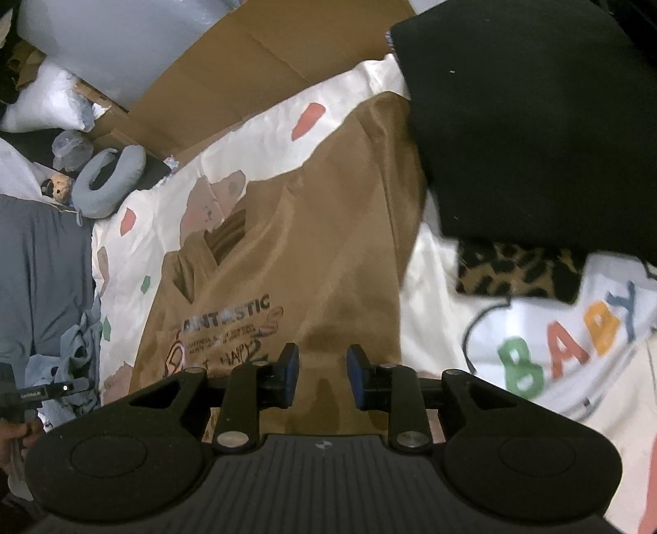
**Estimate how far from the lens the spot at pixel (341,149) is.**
28.5 cm.

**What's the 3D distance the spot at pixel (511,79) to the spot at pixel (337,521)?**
24.9 cm.

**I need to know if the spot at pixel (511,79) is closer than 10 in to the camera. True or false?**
True.

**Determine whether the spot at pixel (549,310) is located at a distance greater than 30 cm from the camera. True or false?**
False.

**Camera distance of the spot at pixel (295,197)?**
34.5 cm.

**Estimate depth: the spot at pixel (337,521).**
3.8 cm.

